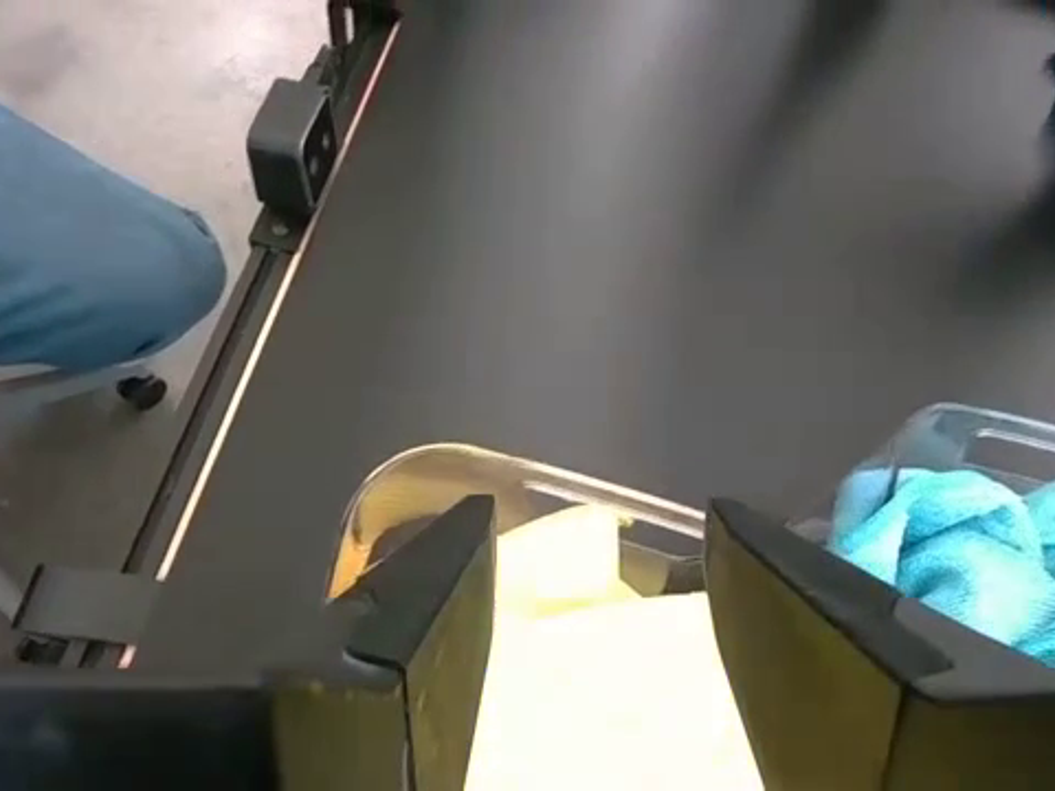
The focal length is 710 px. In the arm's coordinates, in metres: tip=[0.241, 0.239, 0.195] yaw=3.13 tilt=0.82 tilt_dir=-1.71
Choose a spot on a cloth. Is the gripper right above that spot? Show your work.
Cloth: pixel (1027, 563)
Going straight down, the gripper lands at: (496, 661)
Error right in the picture ≈ 0.167 m
Error up in the picture ≈ 0.024 m
Picture right, in the arm's axes = (cos(yaw), sin(yaw)) = (cos(3.13), sin(3.13)) = (-1.000, 0.012)
Picture up, in the arm's axes = (-sin(yaw), cos(yaw)) = (-0.012, -1.000)
Move = error right × picture right + error up × picture up = 0.167 × (-1.000, 0.012) + 0.024 × (-0.012, -1.000) = (-0.167, -0.022) m
New position = tip + move = (0.241, 0.239) + (-0.167, -0.022) = (0.074, 0.217) m
Length of the move = √((-0.167)² + (-0.022)²) = 0.168 m
Lined up (within 0.02 m)? 0.168 ≥ 0.02, so no
